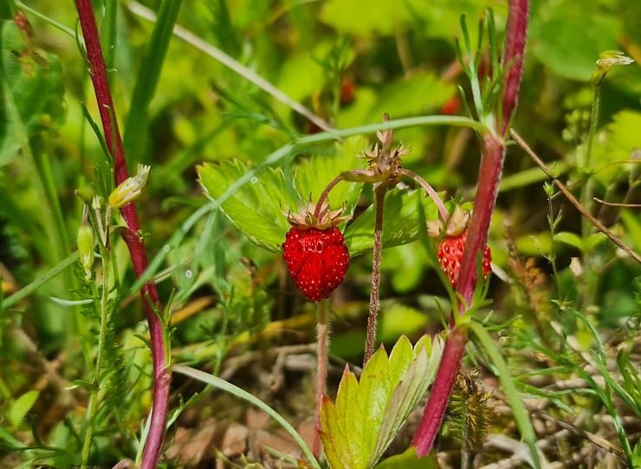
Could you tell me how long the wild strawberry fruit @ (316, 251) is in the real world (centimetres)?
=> My estimate is 1.8 centimetres.
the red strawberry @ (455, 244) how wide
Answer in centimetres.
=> Best guess: 0.9 centimetres.
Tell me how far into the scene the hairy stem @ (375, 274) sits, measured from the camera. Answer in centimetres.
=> The hairy stem @ (375, 274) sits about 18.9 centimetres away.
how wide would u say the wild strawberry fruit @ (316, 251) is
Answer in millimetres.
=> Around 12 millimetres, I'd say.
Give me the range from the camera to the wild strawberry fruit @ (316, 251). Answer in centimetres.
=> Looks like 18.8 centimetres.
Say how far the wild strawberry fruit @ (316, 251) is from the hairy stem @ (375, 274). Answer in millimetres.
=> About 12 millimetres apart.
